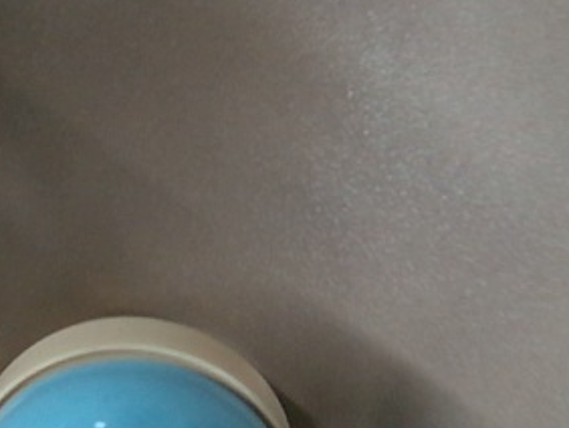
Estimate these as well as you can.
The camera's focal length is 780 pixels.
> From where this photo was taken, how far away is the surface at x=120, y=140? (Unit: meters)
0.135 meters
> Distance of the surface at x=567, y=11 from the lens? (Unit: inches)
5.5 inches
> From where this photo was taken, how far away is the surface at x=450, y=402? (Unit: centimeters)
15.4 centimeters
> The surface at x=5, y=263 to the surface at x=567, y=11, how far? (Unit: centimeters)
10.8 centimeters
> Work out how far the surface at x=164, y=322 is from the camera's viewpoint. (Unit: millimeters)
143 millimeters
